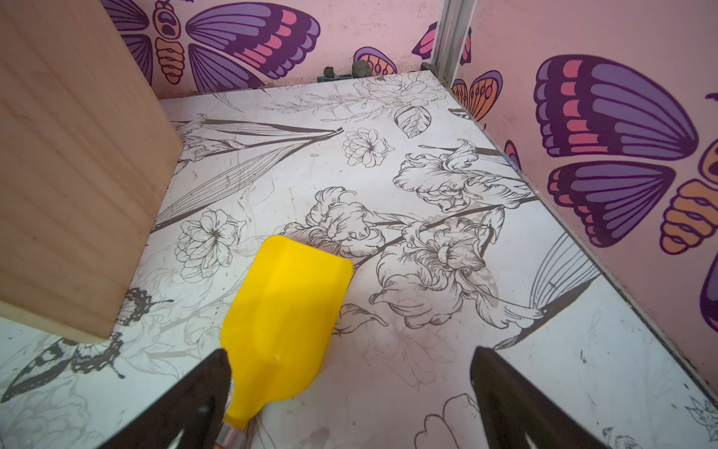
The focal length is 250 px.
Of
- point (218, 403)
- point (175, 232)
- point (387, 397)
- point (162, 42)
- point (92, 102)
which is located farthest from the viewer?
point (162, 42)

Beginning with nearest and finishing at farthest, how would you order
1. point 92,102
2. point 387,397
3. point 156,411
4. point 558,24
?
1. point 156,411
2. point 387,397
3. point 92,102
4. point 558,24

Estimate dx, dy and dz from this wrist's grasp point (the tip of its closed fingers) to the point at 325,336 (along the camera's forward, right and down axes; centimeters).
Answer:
(5.6, -1.7, 1.5)

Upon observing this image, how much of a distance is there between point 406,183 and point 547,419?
0.659 ft

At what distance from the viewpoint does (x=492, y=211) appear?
226 mm

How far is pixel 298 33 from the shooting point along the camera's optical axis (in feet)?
1.194

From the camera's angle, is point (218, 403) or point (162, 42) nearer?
point (218, 403)

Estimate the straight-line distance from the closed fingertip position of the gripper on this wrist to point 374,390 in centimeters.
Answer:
6.8

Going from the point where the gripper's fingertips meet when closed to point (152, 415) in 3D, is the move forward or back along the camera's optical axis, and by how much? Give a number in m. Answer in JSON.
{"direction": "back", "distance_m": 0.030}

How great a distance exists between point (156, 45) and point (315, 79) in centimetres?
21.6

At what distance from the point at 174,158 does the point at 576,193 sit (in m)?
0.417

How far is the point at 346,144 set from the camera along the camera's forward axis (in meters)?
0.286

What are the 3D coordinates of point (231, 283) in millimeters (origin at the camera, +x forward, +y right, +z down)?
(187, -90, 44)

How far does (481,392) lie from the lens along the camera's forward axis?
97 millimetres

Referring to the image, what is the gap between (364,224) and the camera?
219 mm

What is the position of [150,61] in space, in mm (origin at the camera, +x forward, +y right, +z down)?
(348, -279, -205)

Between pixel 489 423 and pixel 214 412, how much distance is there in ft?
0.325

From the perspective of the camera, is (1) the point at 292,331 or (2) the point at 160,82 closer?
(1) the point at 292,331

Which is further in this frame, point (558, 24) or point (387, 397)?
point (558, 24)

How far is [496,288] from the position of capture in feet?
0.601

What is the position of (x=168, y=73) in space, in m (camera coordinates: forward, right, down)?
(0.362, -0.265, -0.197)

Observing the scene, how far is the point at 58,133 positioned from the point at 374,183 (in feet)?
0.717

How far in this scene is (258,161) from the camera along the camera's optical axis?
269mm

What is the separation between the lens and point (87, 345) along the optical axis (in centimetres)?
16.3

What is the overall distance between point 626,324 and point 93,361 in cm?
34.5

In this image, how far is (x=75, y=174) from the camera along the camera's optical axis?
0.154m

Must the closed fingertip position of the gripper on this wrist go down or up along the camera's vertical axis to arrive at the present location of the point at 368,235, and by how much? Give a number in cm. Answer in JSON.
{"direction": "up", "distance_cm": 3.9}
